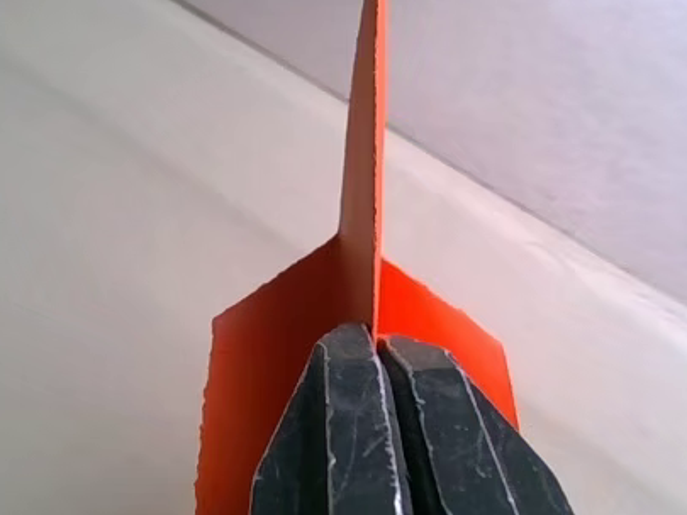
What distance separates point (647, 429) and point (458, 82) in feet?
0.406

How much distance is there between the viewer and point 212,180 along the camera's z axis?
0.205 metres

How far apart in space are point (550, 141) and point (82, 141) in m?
0.151

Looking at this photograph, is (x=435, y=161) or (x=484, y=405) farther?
(x=435, y=161)

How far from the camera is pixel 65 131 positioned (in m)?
0.207

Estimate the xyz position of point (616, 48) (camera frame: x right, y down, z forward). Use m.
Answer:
(0.099, -0.076, 0.242)

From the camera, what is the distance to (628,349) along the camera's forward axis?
189 millimetres

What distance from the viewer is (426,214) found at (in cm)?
20.1

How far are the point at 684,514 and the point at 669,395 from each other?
0.031 metres

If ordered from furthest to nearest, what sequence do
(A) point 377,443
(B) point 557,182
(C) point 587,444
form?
1. (B) point 557,182
2. (C) point 587,444
3. (A) point 377,443

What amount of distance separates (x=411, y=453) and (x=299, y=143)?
15.7 centimetres

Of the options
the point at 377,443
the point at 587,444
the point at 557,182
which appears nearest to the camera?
the point at 377,443

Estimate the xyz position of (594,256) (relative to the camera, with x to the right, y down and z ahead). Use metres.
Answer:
(0.076, 0.000, 0.201)

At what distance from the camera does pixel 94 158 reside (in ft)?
0.668

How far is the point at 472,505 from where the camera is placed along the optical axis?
0.202 feet

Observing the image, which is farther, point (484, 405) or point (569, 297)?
point (569, 297)

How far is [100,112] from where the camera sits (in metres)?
0.212

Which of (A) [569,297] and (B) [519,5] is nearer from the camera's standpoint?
(A) [569,297]

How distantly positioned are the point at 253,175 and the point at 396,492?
0.513 ft

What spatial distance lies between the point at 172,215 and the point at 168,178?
0.014m

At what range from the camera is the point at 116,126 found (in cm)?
21.0

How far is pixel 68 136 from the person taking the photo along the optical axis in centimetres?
20.7

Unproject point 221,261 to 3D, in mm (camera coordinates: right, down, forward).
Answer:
(-35, 1, 191)
